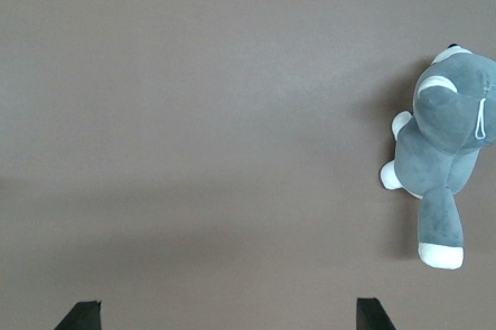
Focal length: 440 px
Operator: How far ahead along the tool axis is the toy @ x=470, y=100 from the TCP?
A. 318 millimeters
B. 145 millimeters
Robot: A
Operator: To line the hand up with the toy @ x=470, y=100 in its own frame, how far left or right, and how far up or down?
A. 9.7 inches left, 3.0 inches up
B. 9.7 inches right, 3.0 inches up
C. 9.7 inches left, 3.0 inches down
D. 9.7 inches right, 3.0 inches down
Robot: B
